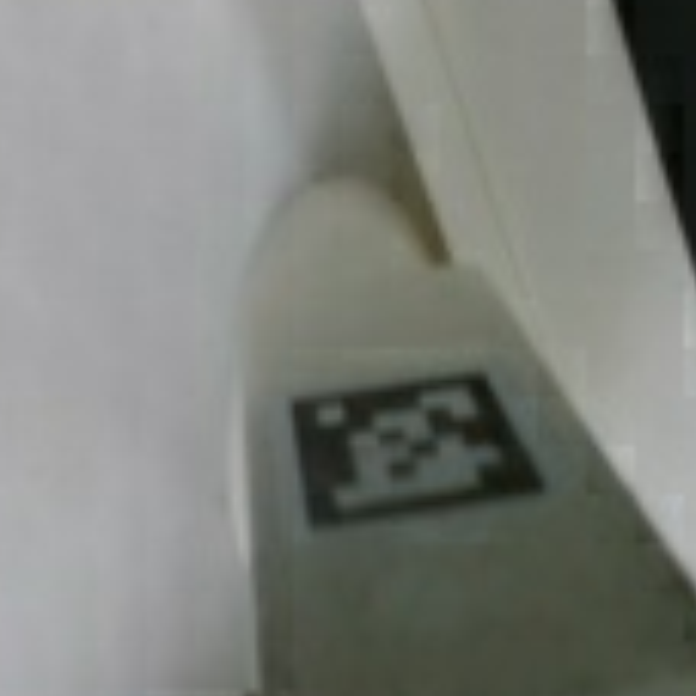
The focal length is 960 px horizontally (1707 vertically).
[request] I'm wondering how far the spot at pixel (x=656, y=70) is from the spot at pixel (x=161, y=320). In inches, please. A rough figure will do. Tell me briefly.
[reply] Roughly 3 inches.
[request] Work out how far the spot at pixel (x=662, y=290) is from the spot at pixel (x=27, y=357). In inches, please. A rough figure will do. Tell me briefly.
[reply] About 4 inches apart.
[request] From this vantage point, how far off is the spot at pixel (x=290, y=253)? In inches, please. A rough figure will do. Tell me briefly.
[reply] About 5 inches.
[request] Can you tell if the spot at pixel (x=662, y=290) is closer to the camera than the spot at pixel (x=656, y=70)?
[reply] Yes.
